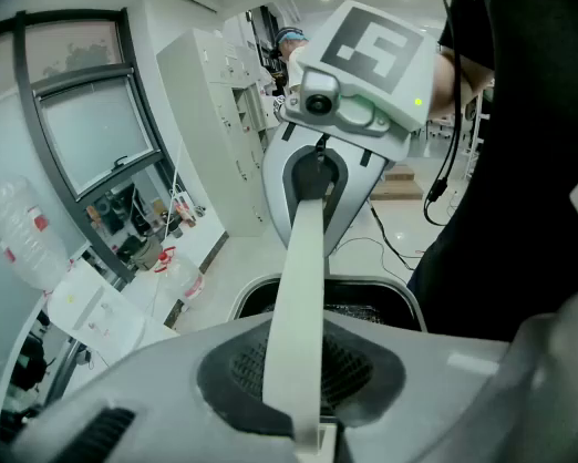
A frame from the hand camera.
Estimate the distance from the camera to pixel column 351, row 130. [inches] Just the number.
Answer: 4.2
Determine the additional camera distance of pixel column 189, row 308 over pixel column 339, row 151. [inches] Just the number.
Answer: 42.2
How far do you reckon pixel column 255, row 181 is from the handle located at column 302, row 314 in inches? Just the number.
Answer: 63.5
